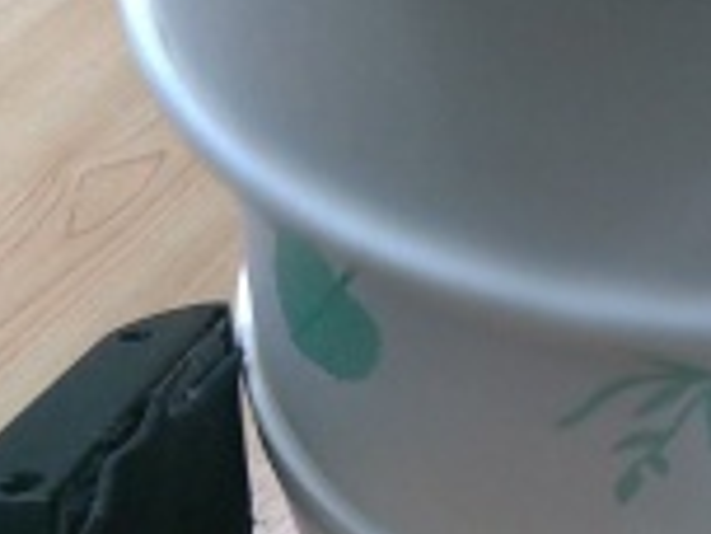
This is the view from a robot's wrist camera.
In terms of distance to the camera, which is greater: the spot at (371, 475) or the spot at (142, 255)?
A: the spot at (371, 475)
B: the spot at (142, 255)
B
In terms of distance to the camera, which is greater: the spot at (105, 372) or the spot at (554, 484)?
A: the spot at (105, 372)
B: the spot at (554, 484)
A
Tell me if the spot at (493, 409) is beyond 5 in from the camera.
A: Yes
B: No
B
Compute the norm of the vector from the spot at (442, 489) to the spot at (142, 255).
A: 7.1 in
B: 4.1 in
A
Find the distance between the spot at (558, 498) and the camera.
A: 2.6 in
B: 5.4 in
A
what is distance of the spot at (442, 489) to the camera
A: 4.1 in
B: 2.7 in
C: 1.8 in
B
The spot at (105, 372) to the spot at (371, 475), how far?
1.0 in
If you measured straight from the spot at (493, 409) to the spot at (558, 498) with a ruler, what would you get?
0.4 in
